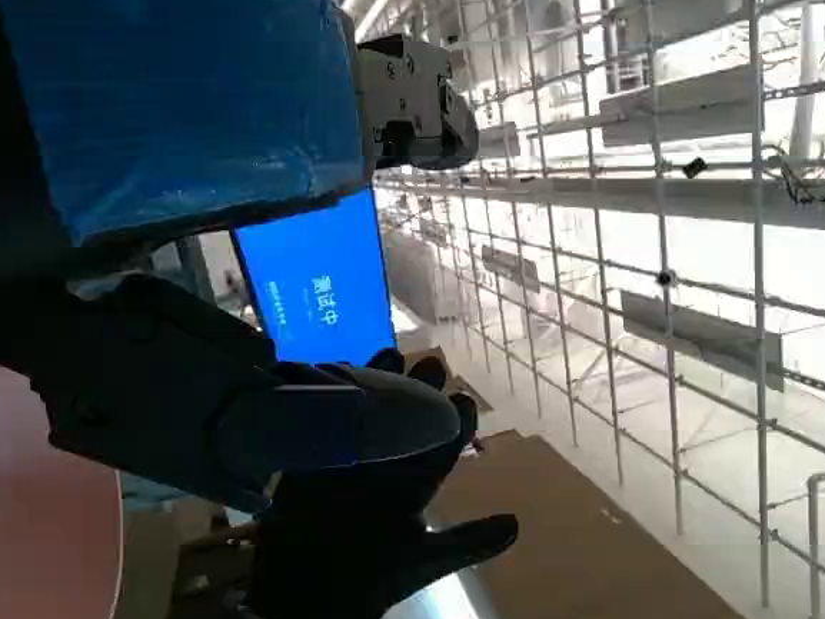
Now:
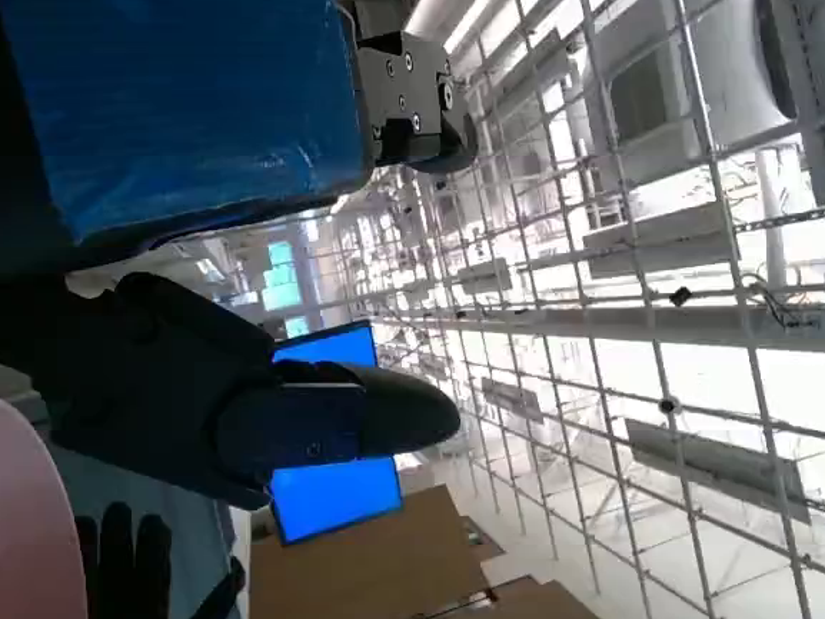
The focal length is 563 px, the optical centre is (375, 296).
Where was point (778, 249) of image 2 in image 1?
[806, 120]
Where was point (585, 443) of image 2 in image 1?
[579, 313]
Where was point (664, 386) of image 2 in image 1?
[663, 259]
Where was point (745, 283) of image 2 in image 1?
[764, 156]
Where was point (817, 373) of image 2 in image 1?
[819, 251]
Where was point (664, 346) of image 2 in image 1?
[669, 220]
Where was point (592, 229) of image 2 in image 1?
[610, 93]
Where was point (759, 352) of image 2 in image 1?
[766, 228]
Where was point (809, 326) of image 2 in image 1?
[823, 203]
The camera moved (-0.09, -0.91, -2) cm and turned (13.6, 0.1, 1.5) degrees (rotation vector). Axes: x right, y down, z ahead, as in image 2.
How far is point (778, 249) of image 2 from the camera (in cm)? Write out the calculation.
Match in image 1: (806, 120)
Lens distortion: small
Without the rotation = (806, 120) rotated by (-13.6, -0.1, -1.5) degrees = (782, 249)
Disparity in x = 782 - 778 = 4 px, too small to triangulate
Estimated depth ≈ 219.9 cm
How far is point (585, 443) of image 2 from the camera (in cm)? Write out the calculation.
Match in image 1: (579, 313)
Lens distortion: small
Without the rotation = (579, 313) rotated by (-13.6, -0.1, -1.5) degrees = (587, 445)
Disparity in x = 587 - 585 = 2 px, too small to triangulate
Estimated depth ≈ 363.9 cm
